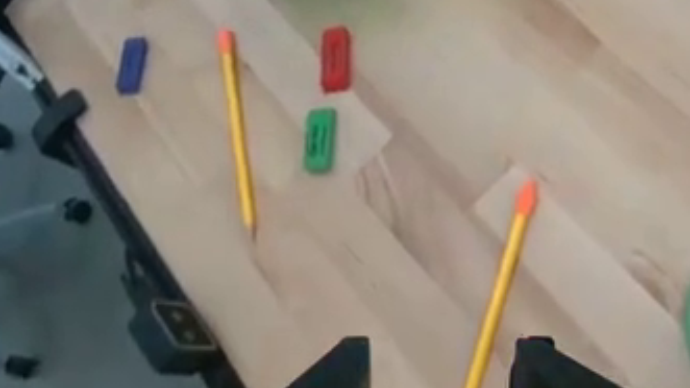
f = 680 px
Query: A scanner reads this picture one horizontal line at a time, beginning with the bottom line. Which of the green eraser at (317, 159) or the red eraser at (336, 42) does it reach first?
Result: the green eraser
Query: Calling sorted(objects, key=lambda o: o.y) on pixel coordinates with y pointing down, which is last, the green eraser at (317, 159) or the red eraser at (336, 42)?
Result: the green eraser
